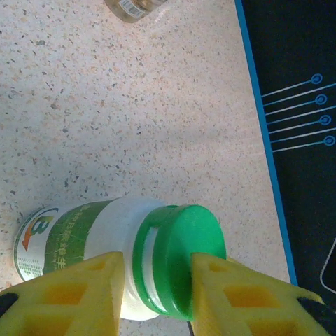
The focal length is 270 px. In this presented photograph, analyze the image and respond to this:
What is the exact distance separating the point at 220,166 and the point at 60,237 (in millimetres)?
260

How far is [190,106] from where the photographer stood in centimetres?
31.6

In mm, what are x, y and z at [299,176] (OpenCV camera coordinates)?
(243, 15, 516)

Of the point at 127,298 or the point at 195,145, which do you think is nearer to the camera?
the point at 127,298

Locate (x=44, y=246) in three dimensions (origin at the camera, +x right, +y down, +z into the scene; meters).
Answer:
(-0.058, 0.037, 0.123)

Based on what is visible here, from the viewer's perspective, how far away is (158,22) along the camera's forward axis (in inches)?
11.56

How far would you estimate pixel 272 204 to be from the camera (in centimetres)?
47.5

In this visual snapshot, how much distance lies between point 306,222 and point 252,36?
0.37 m

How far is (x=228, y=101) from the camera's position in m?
0.40

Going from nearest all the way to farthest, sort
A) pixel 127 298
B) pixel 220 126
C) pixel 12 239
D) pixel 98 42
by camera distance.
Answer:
pixel 127 298
pixel 12 239
pixel 98 42
pixel 220 126

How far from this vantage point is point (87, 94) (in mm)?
203

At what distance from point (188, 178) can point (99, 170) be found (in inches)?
4.56

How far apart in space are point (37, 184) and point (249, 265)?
1.002 ft

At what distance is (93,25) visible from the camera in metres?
0.22

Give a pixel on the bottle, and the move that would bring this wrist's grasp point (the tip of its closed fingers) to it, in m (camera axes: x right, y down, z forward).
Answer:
(81, 227), offset (-0.033, -0.008, 0.022)

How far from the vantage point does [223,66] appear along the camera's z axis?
41.0 cm

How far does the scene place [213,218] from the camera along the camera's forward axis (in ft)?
0.35

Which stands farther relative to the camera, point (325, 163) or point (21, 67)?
point (325, 163)
